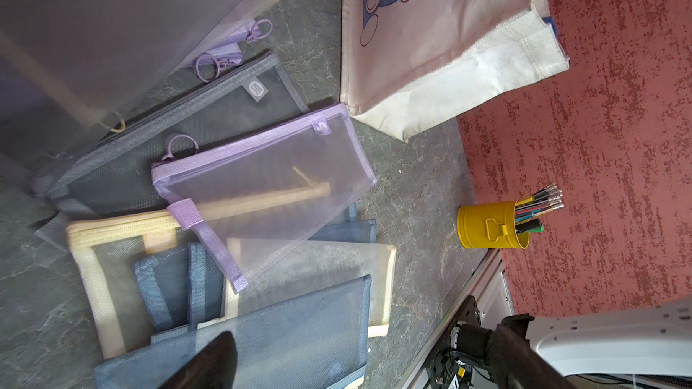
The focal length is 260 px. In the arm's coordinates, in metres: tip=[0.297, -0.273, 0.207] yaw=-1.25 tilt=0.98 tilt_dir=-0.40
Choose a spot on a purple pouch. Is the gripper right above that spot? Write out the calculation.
Purple pouch: pixel (270, 183)
Spot straight below the gripper: (224, 293)
Gap right in the picture ≈ 0.040 m
Gap up in the picture ≈ 0.097 m
Picture right, in the arm's axes = (cos(yaw), sin(yaw)) = (cos(-1.25), sin(-1.25)) = (0.315, -0.949)
Picture up, in the arm's axes = (-sin(yaw), cos(yaw)) = (0.949, 0.315)
Move = gap right · picture right + gap up · picture up = 0.040 · (0.315, -0.949) + 0.097 · (0.949, 0.315) = (0.105, -0.007) m
Target = tip + move = (0.297, -0.273) + (0.105, -0.007) = (0.402, -0.280) m
Distance to move = √(0.105² + (-0.007)²) = 0.105 m
Lined up (within 0.02 m)? 0.105 ≥ 0.02, so no
